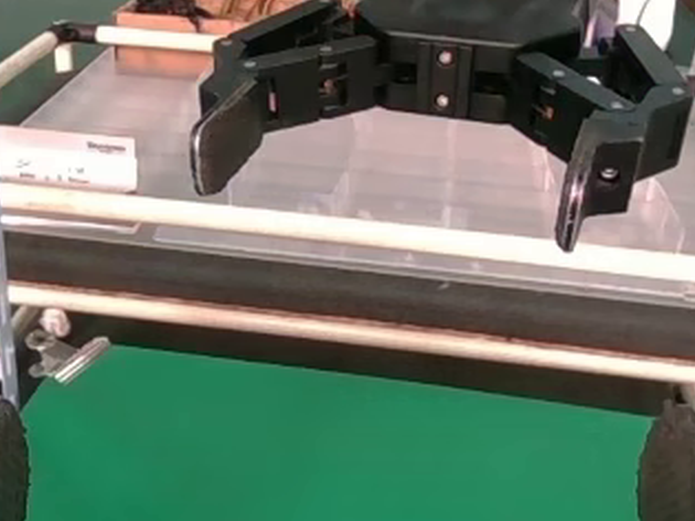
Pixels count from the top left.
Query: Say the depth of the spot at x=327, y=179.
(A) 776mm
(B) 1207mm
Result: B
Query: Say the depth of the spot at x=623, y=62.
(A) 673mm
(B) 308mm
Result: B
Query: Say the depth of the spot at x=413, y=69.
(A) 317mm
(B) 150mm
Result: A
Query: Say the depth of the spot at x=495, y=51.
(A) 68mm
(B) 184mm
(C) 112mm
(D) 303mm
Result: D
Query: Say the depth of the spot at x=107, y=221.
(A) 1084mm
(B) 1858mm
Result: A
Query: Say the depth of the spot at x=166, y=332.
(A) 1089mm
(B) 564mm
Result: A
